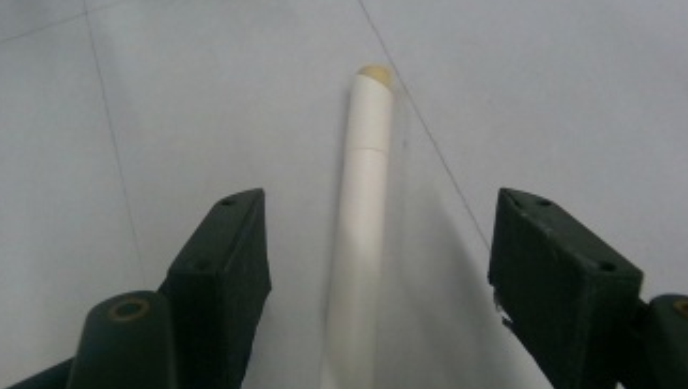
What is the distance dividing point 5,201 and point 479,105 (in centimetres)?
14.8

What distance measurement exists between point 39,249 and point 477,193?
12.8 centimetres

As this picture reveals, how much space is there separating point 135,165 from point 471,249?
10.3cm

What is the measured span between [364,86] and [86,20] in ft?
0.35

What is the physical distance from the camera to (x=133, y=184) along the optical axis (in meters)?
0.14

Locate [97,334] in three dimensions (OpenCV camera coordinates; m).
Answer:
(-0.033, 0.019, 0.061)

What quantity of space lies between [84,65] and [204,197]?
69 mm

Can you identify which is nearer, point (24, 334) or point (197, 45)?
point (24, 334)

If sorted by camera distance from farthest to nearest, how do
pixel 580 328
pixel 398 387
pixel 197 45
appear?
pixel 197 45 > pixel 398 387 > pixel 580 328

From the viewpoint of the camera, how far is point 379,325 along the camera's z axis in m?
0.12

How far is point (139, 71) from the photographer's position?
0.15m

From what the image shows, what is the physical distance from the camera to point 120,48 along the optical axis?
0.522 feet

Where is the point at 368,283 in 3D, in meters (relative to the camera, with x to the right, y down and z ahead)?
(0.006, 0.022, 0.117)

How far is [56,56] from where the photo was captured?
160mm

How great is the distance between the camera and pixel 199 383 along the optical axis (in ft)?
0.23

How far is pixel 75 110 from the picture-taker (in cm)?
15.1

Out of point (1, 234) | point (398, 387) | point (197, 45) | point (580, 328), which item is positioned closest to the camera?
point (580, 328)

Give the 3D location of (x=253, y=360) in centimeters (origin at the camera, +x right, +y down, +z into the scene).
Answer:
(-2.4, 4.3, 12.0)

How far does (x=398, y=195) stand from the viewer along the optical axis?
0.437 feet

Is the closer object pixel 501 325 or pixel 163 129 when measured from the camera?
pixel 501 325

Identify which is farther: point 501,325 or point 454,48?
point 454,48

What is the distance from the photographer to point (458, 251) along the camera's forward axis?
0.13 metres

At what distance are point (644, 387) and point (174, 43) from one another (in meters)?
0.16
